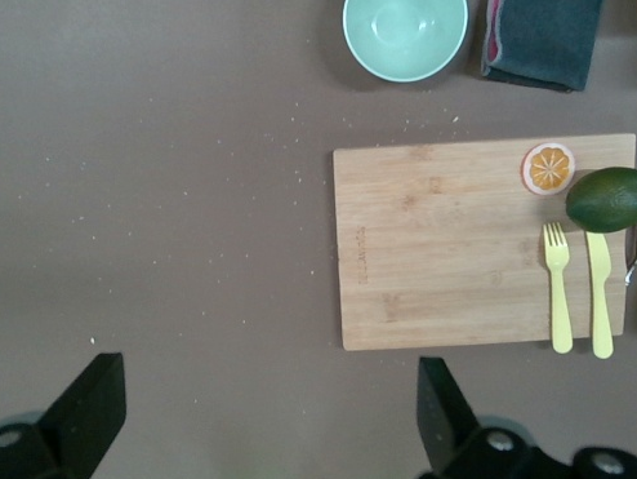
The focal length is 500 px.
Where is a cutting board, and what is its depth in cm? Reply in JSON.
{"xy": [480, 243], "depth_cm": 56.0}
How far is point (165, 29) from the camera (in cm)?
53.8
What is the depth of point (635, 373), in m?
0.601
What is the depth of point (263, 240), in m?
0.579
